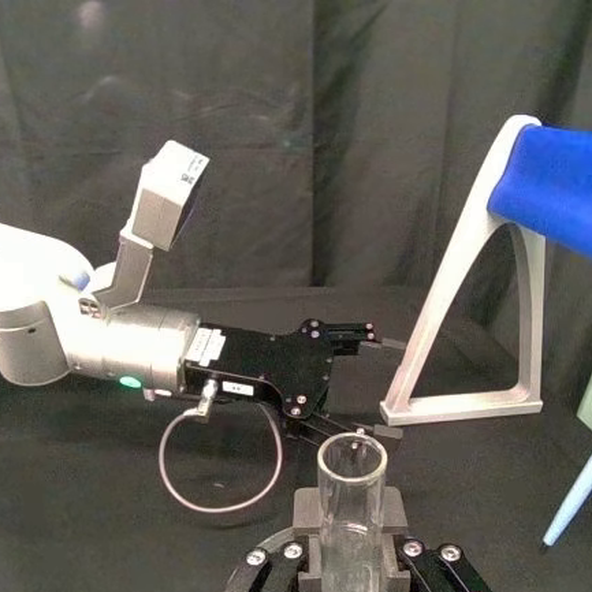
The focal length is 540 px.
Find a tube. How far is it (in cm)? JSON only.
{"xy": [352, 458], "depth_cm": 13.8}
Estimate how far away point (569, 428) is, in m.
0.522
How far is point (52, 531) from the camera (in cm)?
37.3
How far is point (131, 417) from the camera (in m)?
0.496
